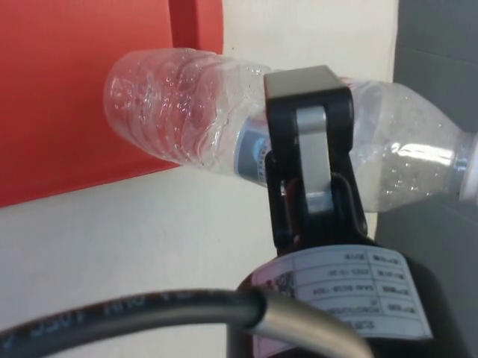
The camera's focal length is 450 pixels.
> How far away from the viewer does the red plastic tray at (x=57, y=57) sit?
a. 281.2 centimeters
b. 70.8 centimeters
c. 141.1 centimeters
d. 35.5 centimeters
d.
